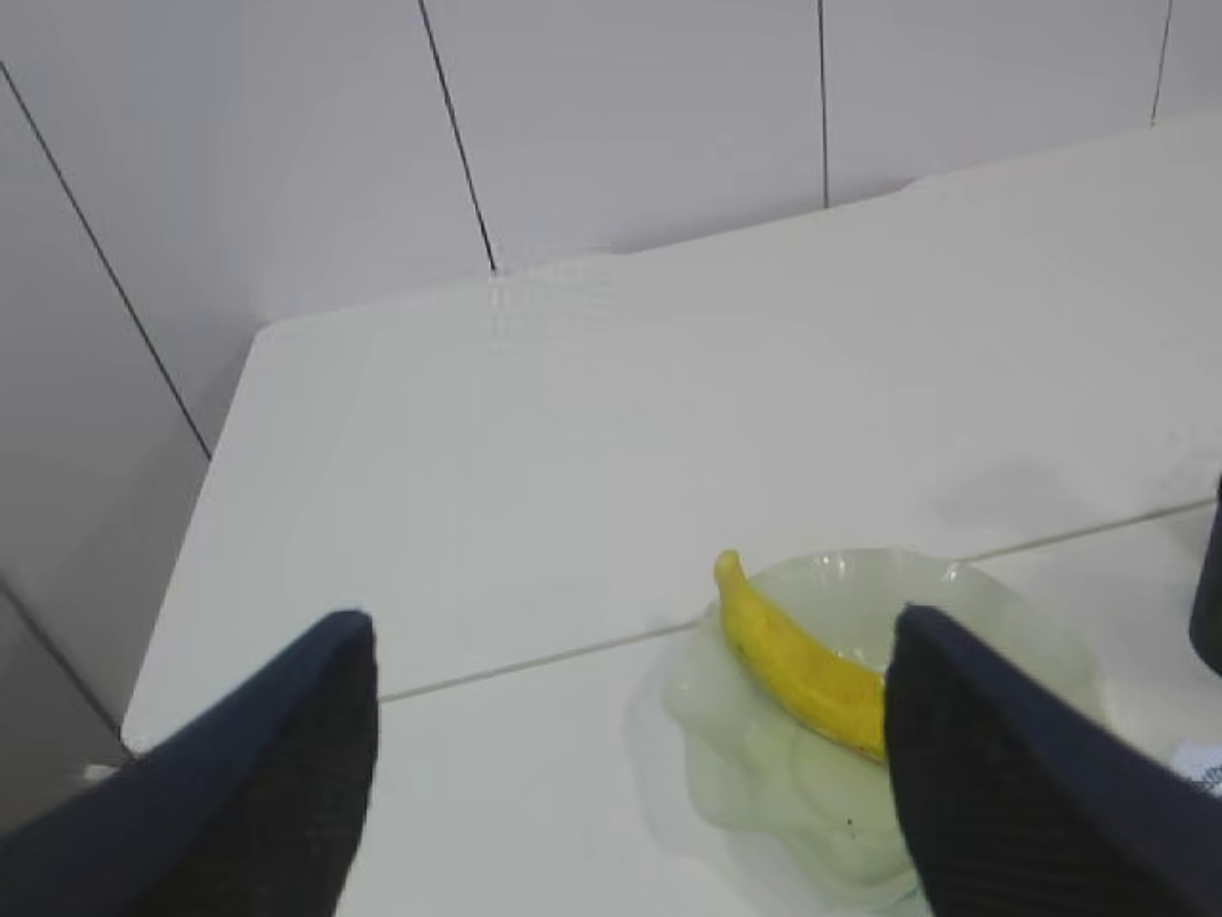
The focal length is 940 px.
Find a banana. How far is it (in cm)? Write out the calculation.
Position in the image: (833, 696)
Endpoints: (771, 694), (817, 640)
Apparent span = √((817 - 771)² + (694 - 640)²) = 71 px
Actual span ≈ 4.0 cm
Depth = focal length × actual span / apparent span = 940 × 4.0 / 71 = 53.0 cm
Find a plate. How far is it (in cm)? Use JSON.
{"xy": [766, 774], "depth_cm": 51.3}
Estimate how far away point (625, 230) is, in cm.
110.3
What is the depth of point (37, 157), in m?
0.970
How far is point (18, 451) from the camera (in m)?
1.160
